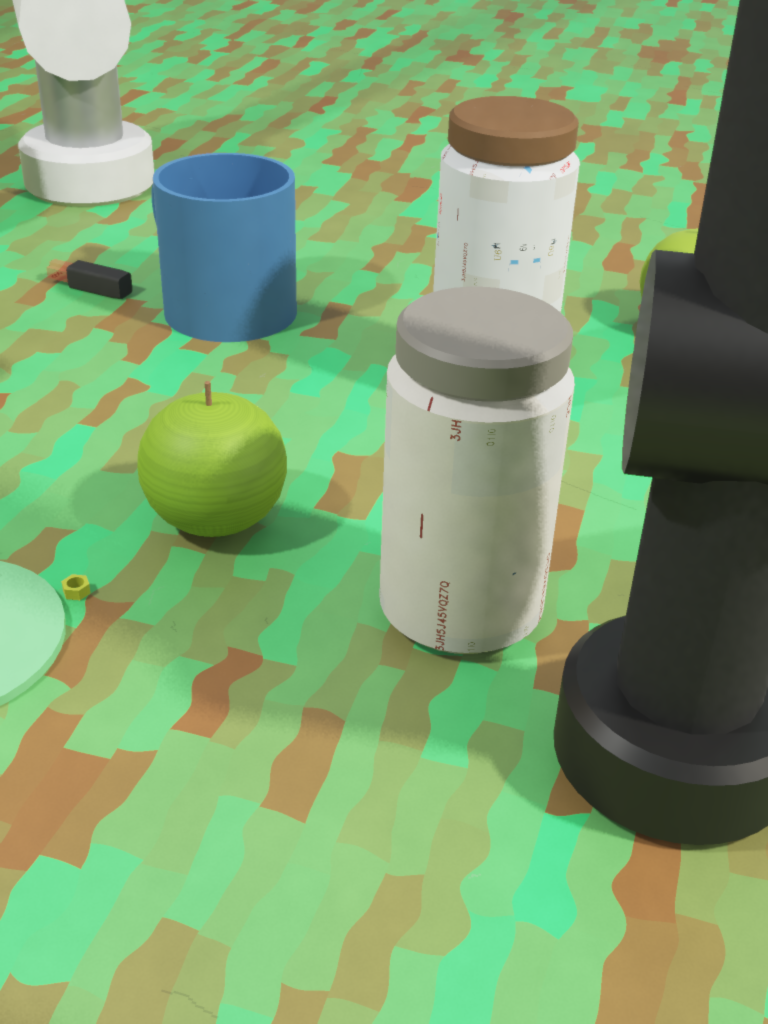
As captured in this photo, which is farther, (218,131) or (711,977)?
(218,131)

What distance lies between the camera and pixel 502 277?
21.29 inches

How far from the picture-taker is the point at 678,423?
29.7cm

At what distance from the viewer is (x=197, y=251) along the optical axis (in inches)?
24.27

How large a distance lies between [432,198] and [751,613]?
22.04 inches

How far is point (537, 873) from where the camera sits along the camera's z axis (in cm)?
36.3

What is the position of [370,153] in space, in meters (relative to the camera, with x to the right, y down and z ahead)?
(-0.010, -0.275, 0.908)

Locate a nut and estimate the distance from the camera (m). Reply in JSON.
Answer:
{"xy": [74, 583], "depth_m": 0.468}

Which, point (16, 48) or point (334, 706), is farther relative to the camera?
point (16, 48)

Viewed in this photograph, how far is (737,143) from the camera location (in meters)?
0.279

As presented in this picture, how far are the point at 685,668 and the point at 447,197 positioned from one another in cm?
27.2

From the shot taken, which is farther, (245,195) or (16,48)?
(16,48)

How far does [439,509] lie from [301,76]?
0.789 meters

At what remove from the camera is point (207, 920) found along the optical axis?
1.134 feet

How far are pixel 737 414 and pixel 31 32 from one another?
602 millimetres

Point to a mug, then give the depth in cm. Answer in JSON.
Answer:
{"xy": [226, 245], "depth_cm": 61.3}

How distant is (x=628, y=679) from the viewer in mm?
373

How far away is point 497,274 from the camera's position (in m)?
0.540

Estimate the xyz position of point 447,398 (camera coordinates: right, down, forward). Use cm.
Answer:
(2.1, -3.7, 38.2)
